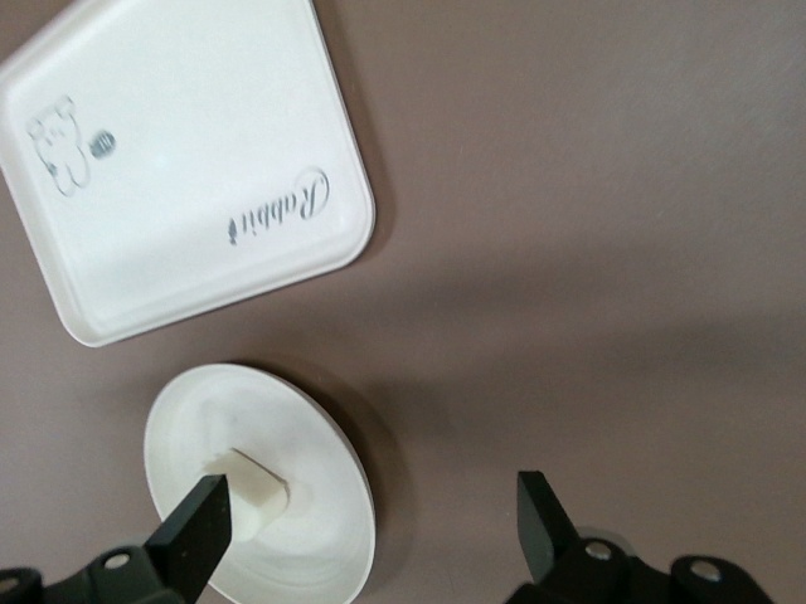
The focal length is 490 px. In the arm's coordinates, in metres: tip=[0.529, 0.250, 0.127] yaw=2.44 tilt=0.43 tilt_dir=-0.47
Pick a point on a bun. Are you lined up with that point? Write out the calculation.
Bun: at (261, 486)
Where the gripper would land: (477, 362)
Gap right in the image ≈ -0.153 m
Gap up in the image ≈ -0.108 m
Image right, in the arm's axes = (cos(yaw), sin(yaw)) = (cos(2.44), sin(2.44)) = (-0.764, 0.645)
Image up, in the arm's axes = (-sin(yaw), cos(yaw)) = (-0.645, -0.764)
Move = gap right × image right + gap up × image up = -0.153 × (-0.764, 0.645) + (-0.108) × (-0.645, -0.764) = (0.187, -0.016) m
New position = tip + move = (0.529, 0.250) + (0.187, -0.016) = (0.716, 0.234) m
Length of the move = √(0.187² + (-0.016)²) = 0.188 m
Lined up (within 0.02 m)? 0.188 ≥ 0.02, so no
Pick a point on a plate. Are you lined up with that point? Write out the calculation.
Plate: at (330, 516)
Where the gripper would land: (477, 362)
Gap right in the image ≈ -0.101 m
Gap up in the image ≈ -0.125 m
Image right, in the arm's axes = (cos(yaw), sin(yaw)) = (cos(2.44), sin(2.44)) = (-0.764, 0.645)
Image up, in the arm's axes = (-sin(yaw), cos(yaw)) = (-0.645, -0.764)
Move = gap right × image right + gap up × image up = -0.101 × (-0.764, 0.645) + (-0.125) × (-0.645, -0.764) = (0.158, 0.030) m
New position = tip + move = (0.529, 0.250) + (0.158, 0.030) = (0.687, 0.280) m
Length of the move = √(0.158² + 0.030²) = 0.161 m
Lined up (within 0.02 m)? 0.161 ≥ 0.02, so no
